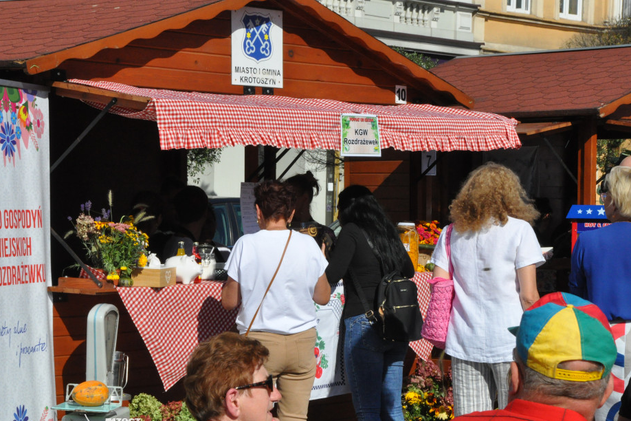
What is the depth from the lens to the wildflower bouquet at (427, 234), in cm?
739.8
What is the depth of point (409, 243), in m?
6.820
